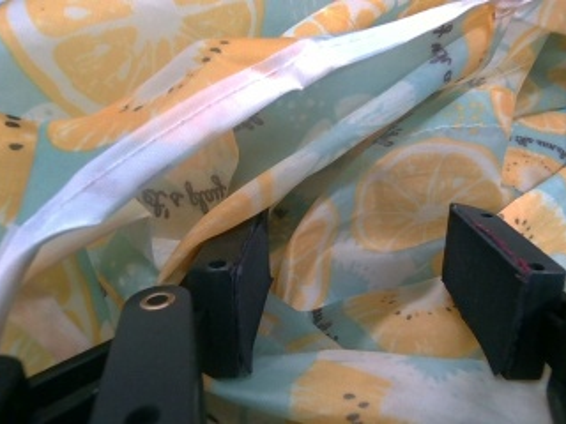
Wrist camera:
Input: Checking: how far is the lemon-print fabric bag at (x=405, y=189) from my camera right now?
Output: Approx. 11.3 cm
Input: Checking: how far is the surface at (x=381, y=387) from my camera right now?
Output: Approx. 6.7 cm
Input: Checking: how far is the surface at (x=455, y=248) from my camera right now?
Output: Approx. 8.8 cm
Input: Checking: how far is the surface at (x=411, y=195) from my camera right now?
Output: Approx. 11.3 cm
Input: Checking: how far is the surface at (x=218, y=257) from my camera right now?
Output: Approx. 7.3 cm
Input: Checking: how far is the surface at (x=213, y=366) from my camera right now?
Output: Approx. 7.2 cm
